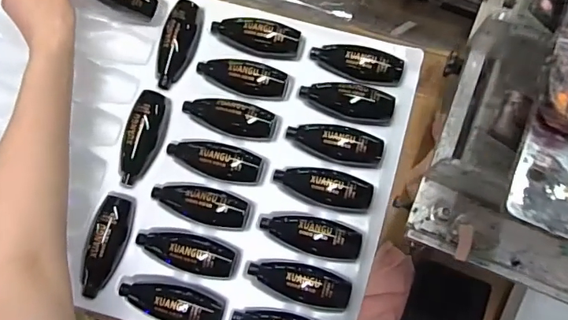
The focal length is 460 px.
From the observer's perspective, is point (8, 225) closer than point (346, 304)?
Yes

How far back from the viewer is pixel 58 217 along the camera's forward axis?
1.227ft

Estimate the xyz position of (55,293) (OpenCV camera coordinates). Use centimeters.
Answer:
(-16.8, 9.8, 32.7)

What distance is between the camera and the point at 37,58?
0.407 m

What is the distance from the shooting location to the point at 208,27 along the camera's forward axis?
0.541 m

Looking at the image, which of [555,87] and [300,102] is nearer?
[555,87]

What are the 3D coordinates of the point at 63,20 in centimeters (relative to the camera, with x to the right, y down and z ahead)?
(-20.8, -13.0, 43.5)

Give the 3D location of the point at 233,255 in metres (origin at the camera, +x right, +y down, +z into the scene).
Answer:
(-0.052, 0.099, 0.465)

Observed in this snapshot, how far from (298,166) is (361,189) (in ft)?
0.231

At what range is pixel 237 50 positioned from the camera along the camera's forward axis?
53.6 cm

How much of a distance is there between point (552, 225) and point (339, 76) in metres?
0.375

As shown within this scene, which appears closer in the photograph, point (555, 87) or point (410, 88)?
point (555, 87)

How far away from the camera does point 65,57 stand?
1.398 ft

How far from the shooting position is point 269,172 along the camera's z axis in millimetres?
492

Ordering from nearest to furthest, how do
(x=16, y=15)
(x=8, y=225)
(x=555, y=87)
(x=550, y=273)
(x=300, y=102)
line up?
(x=555, y=87) → (x=550, y=273) → (x=8, y=225) → (x=16, y=15) → (x=300, y=102)

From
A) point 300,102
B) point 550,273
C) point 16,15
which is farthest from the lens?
point 300,102

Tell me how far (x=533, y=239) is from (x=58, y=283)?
0.335 m

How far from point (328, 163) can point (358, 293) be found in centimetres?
13.9

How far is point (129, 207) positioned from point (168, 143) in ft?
0.264

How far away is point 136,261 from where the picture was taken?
46.5cm

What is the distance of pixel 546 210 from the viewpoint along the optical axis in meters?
0.182

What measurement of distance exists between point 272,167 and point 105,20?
0.264 m

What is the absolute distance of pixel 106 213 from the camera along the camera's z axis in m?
0.464
